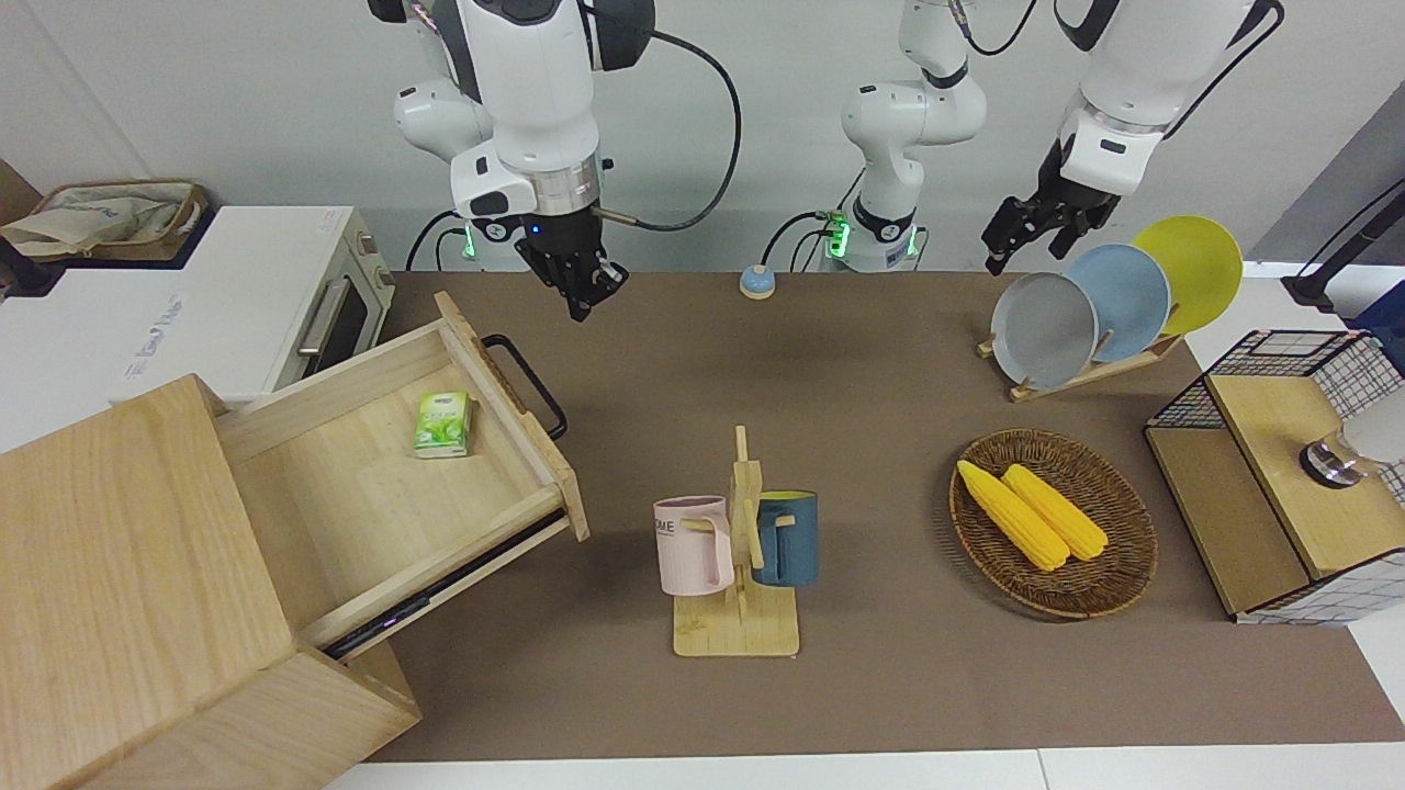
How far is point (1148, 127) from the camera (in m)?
0.599
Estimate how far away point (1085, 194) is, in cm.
67.1
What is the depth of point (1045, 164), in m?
0.690
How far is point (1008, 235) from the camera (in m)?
0.719
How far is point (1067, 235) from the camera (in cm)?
78.4
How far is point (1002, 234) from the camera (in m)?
0.721
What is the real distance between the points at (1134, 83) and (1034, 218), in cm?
16.3
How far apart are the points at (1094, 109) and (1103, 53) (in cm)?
4.6
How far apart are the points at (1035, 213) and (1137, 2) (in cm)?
20.5
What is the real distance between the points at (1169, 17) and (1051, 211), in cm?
20.8
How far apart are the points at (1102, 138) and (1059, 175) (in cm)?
6.7
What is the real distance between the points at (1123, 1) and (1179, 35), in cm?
6.3
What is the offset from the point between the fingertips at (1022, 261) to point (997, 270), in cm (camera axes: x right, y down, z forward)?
-4.1, 1.5, -2.5
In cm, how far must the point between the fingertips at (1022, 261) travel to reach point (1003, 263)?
5.4
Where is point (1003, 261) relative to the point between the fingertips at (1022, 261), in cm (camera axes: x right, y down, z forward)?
-4.0, 0.8, -3.8
